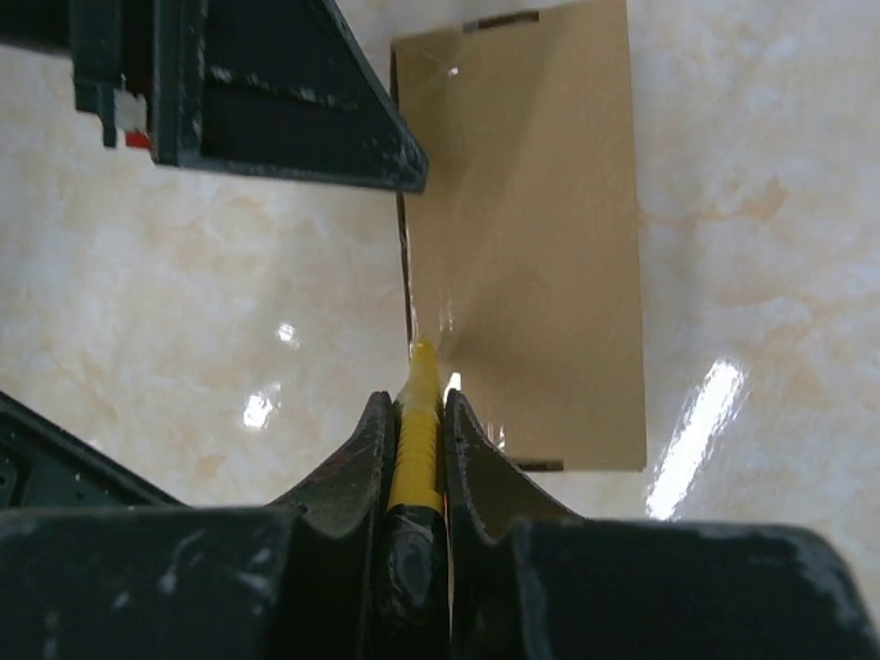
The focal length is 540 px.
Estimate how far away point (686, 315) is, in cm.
24.8
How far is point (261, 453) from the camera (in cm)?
30.6
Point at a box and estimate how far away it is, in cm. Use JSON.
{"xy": [520, 233], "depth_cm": 21.2}
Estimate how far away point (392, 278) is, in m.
0.281
